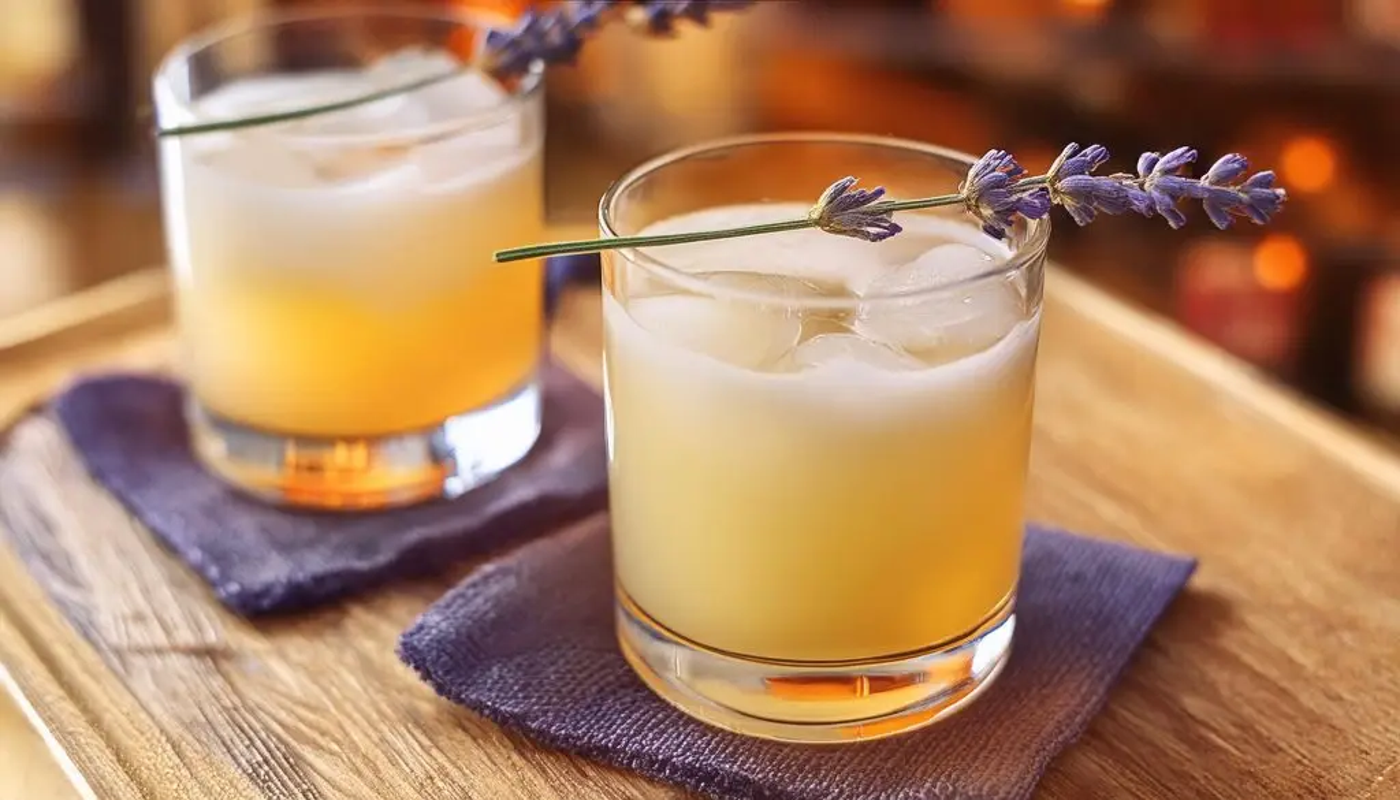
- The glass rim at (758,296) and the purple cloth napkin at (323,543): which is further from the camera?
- The purple cloth napkin is further.
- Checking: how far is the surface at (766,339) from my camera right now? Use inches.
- Somewhere near 18.2 inches.
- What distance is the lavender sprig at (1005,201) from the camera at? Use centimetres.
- Its depth is about 46.2 centimetres.
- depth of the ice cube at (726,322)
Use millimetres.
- Roughly 464 millimetres from the viewpoint.
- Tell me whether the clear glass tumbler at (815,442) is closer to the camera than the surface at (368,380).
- yes
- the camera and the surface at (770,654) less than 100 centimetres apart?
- yes
